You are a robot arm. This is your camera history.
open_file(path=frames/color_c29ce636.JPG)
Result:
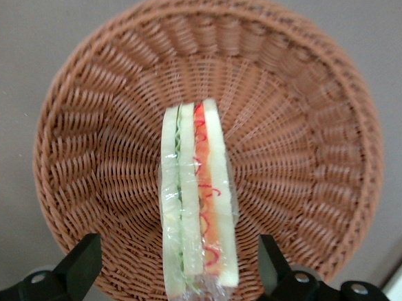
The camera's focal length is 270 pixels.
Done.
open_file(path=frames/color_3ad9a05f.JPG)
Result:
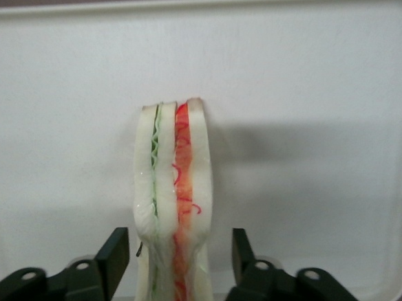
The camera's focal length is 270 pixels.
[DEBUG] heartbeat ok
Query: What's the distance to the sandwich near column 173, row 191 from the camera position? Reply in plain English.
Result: The camera's distance to the sandwich near column 173, row 191 comes out to 15.7 cm.
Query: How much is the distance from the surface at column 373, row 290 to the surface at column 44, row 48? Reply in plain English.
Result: A string stretched from the surface at column 373, row 290 to the surface at column 44, row 48 would measure 34.6 cm.
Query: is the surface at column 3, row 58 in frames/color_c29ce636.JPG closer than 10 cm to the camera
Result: no
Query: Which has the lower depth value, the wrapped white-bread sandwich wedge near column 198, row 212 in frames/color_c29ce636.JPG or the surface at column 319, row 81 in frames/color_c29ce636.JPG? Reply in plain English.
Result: Of the wrapped white-bread sandwich wedge near column 198, row 212 in frames/color_c29ce636.JPG and the surface at column 319, row 81 in frames/color_c29ce636.JPG, nearest the camera position is the wrapped white-bread sandwich wedge near column 198, row 212 in frames/color_c29ce636.JPG.
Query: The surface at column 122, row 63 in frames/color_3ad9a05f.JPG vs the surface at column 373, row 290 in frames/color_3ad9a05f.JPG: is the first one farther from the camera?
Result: no
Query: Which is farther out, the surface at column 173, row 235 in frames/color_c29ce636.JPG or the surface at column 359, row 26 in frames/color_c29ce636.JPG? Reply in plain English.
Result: Of the surface at column 173, row 235 in frames/color_c29ce636.JPG and the surface at column 359, row 26 in frames/color_c29ce636.JPG, the camera is farther from the surface at column 359, row 26 in frames/color_c29ce636.JPG.
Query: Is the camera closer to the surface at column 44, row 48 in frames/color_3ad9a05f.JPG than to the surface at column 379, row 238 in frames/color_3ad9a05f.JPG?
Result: yes
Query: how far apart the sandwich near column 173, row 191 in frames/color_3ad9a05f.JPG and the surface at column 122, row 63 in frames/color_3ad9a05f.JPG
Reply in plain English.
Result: A straight line from the sandwich near column 173, row 191 in frames/color_3ad9a05f.JPG to the surface at column 122, row 63 in frames/color_3ad9a05f.JPG would be 10.7 cm long.
